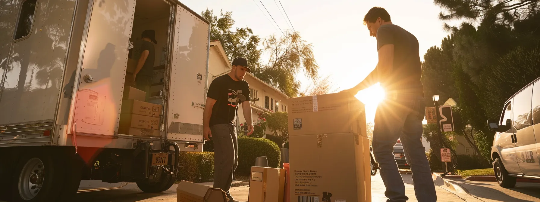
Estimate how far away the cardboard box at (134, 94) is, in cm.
512.5
